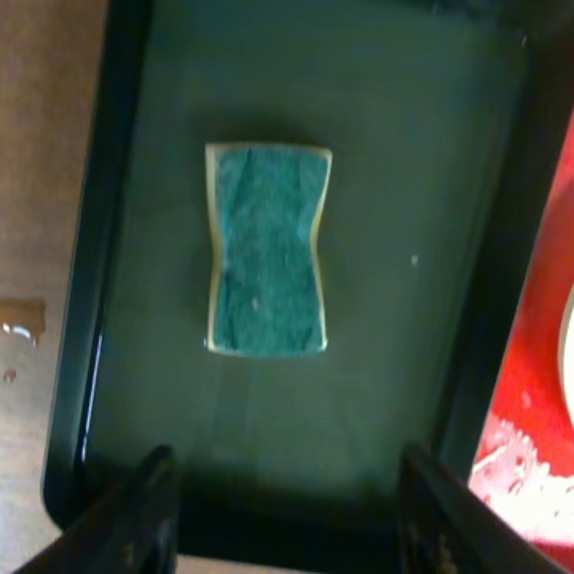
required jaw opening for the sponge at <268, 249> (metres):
0.045
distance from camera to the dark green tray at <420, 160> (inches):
9.7
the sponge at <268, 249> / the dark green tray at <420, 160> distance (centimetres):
8.7
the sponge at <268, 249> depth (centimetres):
22.4
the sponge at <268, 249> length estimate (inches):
3.6
